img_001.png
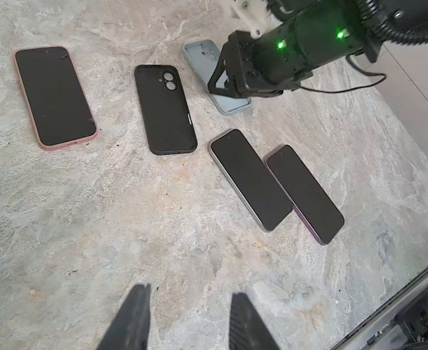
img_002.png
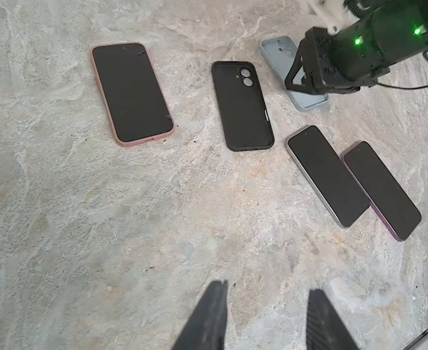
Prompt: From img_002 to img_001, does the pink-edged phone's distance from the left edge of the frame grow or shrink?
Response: shrink

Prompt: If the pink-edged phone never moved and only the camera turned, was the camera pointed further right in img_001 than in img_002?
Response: yes

